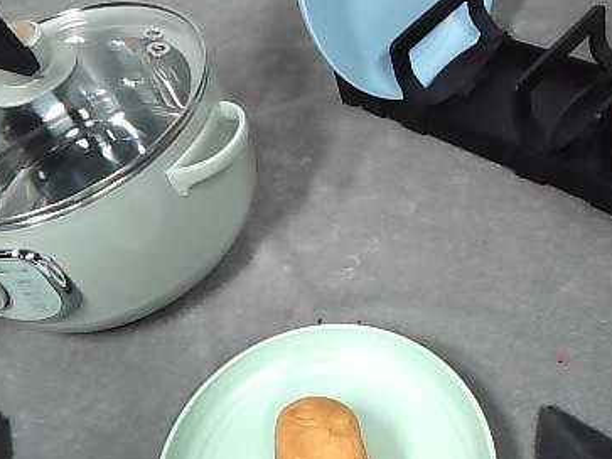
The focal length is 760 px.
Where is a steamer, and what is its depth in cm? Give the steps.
Position in the image: (100, 210)
Edges: (31, 77), (159, 309)
Size in the image = √((159 − 31)² + (309 − 77)²) = 265 px
Actual size ≈ 18.0 cm
Distance = focal length × actual size / size in the image = 760 × 18.0 / 265 = 51.6 cm
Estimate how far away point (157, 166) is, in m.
0.488
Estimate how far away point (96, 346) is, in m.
0.577
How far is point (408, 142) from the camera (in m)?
0.627
